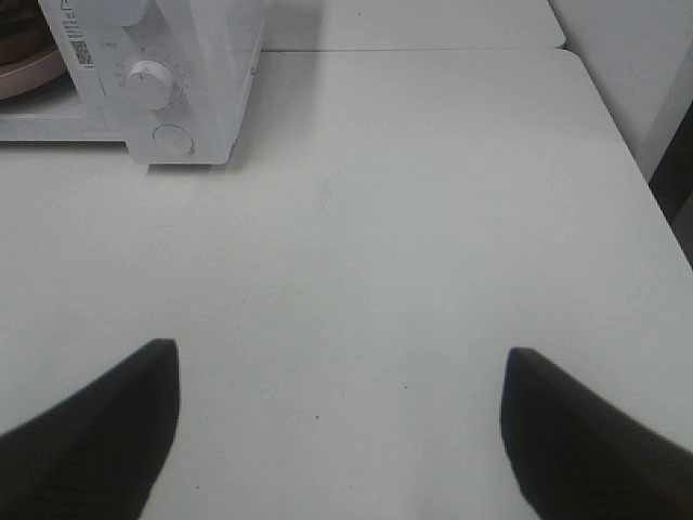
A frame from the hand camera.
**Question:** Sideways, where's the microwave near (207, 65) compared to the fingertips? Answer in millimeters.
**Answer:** Left 109 mm.

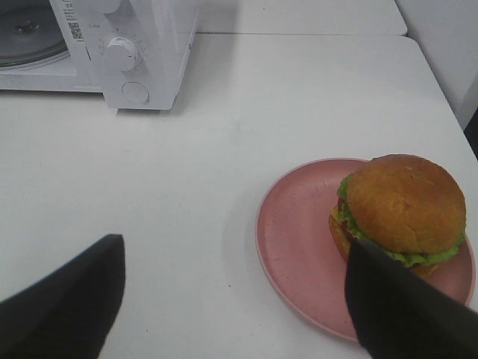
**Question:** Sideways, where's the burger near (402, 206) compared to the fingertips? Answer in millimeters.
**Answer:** Right 134 mm.

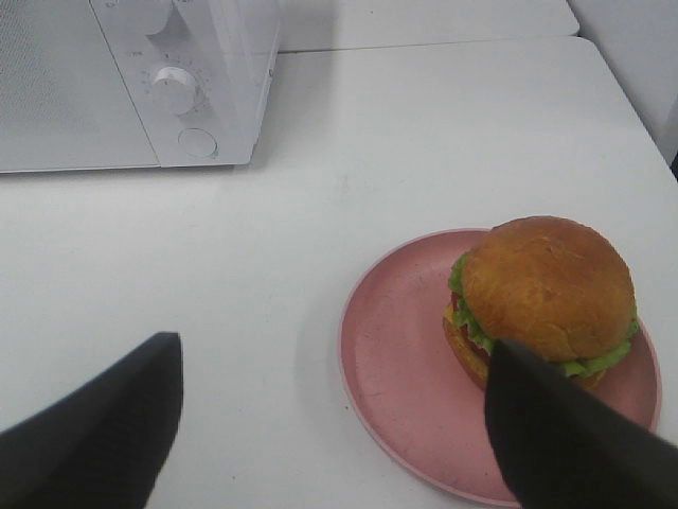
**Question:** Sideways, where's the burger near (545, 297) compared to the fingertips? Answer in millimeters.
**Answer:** Right 122 mm.

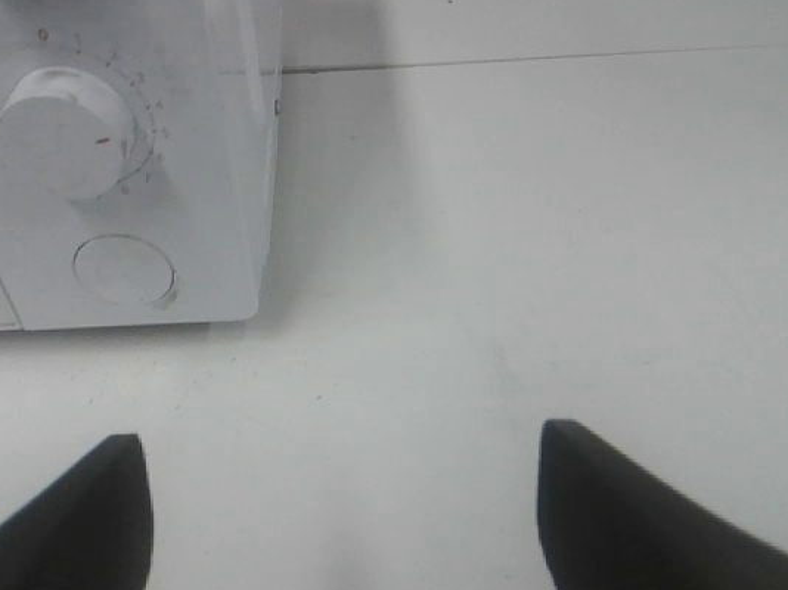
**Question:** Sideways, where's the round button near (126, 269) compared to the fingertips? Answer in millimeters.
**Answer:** Left 71 mm.

